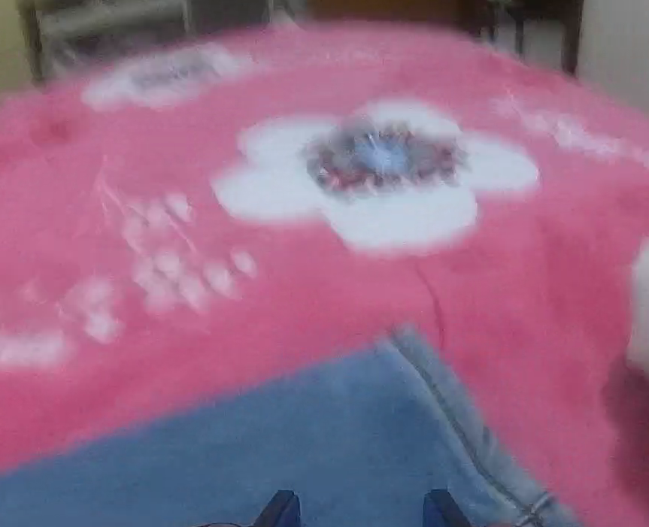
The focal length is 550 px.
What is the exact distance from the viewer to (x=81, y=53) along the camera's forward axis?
4.886ft

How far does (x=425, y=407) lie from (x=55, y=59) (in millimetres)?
1711

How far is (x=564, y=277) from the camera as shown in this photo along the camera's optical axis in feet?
0.78

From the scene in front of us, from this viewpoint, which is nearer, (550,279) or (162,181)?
(550,279)

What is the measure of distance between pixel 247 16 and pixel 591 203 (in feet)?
5.33

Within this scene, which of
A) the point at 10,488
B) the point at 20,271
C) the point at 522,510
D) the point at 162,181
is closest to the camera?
the point at 522,510

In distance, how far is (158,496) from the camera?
0.14 m

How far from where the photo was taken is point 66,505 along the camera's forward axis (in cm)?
13.9

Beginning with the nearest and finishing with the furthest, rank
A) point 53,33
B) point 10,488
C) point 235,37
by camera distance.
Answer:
point 10,488, point 235,37, point 53,33

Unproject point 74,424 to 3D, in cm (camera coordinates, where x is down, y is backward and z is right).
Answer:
(5.4, -18.2, -9.1)

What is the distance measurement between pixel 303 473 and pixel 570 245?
0.18m

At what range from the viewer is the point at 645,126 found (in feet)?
1.37

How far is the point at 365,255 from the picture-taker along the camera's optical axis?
257mm

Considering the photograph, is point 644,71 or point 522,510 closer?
point 522,510

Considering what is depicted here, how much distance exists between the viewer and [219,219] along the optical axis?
293 millimetres

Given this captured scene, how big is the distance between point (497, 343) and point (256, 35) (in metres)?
0.73

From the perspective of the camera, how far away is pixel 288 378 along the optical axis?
18.6 cm

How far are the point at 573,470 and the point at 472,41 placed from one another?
2.180ft

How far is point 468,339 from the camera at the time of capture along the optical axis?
206 mm

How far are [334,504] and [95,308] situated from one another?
156 millimetres

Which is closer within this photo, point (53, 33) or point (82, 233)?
point (82, 233)

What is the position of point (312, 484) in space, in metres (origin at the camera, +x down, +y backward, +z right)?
(0.056, -0.136, -0.004)

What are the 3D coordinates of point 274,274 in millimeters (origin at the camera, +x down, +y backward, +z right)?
(4, -248, -22)
